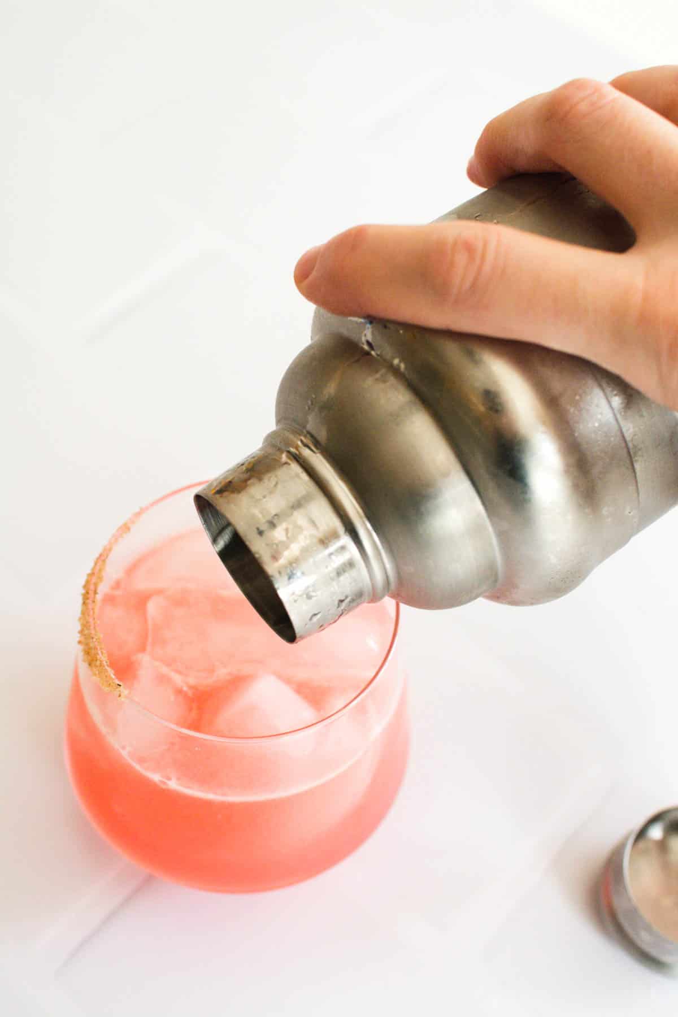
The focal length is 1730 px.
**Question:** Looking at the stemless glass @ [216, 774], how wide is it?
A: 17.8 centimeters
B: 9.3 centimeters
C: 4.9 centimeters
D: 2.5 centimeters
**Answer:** B: 9.3 centimeters

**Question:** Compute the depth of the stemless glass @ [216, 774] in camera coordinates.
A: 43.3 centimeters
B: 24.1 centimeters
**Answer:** A: 43.3 centimeters

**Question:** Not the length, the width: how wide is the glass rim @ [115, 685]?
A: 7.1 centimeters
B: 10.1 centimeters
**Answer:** A: 7.1 centimeters

